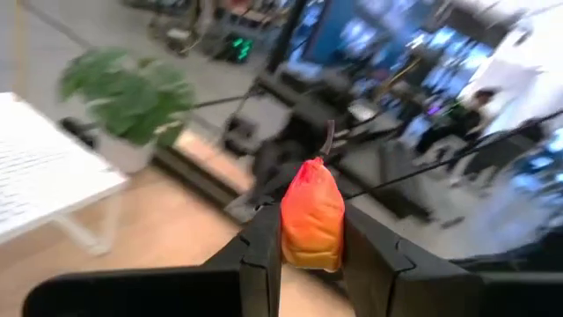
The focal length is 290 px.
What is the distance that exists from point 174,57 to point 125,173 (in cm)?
366.6

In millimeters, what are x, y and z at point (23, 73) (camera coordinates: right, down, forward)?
(-1917, -647, 2076)

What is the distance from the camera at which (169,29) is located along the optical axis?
414.8 centimetres

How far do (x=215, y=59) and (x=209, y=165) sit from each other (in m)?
4.165

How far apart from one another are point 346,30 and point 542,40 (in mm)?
4102

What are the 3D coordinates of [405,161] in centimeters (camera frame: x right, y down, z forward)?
(44.9, 0.0, 105.0)

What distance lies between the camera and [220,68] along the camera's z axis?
13.939ft

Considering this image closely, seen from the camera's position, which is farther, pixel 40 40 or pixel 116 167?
pixel 40 40

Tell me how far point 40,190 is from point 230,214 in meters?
0.326

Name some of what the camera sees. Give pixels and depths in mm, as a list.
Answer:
- orange-red toy fruit [311,216]: 87 mm

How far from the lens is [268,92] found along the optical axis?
111.0 cm

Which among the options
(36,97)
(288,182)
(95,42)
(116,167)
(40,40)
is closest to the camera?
(288,182)

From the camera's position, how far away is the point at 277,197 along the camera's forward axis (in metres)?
0.326

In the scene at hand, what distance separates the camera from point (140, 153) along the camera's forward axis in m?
0.521

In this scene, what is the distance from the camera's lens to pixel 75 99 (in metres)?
0.404

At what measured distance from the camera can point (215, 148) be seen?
2.486 ft

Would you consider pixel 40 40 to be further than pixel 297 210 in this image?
Yes

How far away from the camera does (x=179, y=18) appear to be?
4315 millimetres
